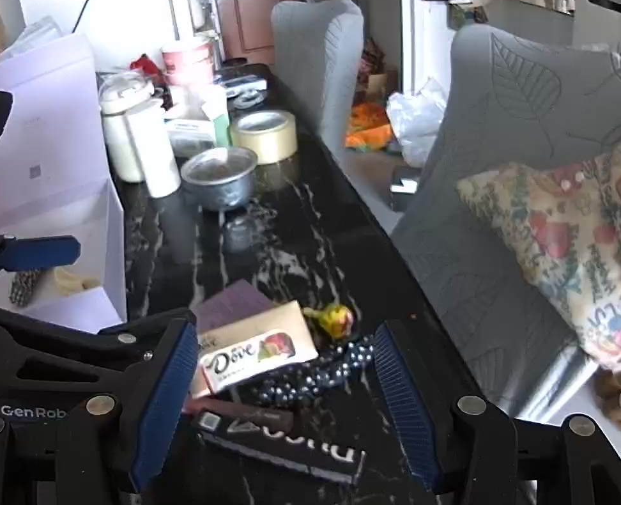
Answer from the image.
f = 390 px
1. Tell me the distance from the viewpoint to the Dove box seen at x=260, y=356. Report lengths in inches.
10.9 inches.
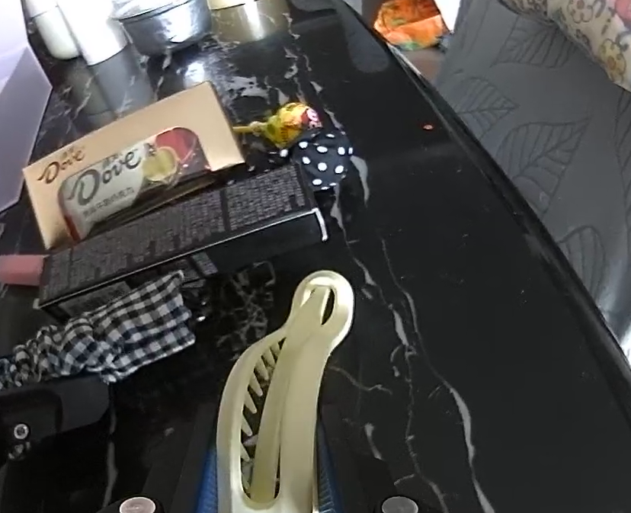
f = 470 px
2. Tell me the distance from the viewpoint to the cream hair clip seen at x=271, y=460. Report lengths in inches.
3.8 inches.
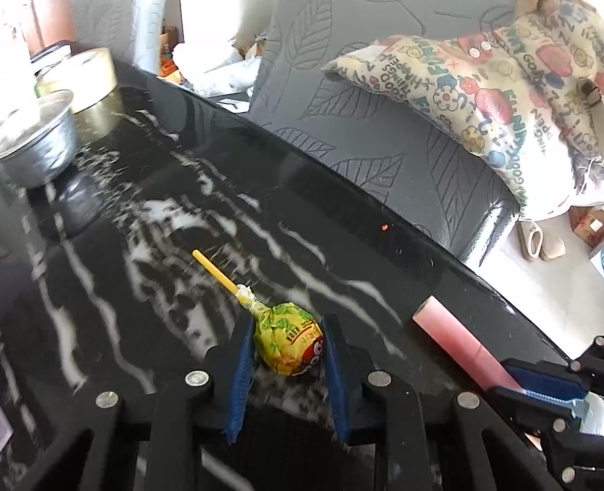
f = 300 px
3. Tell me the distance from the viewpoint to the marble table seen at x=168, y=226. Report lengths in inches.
6.8 inches.
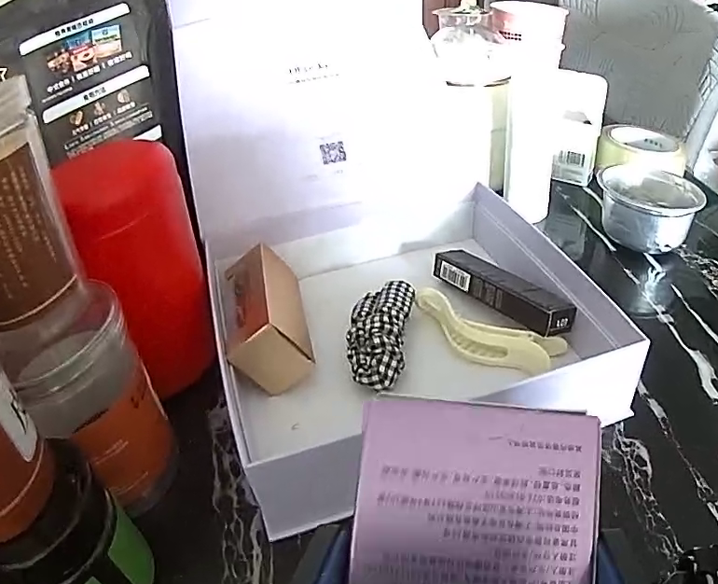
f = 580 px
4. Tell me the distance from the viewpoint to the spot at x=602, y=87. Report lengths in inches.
20.9 inches.
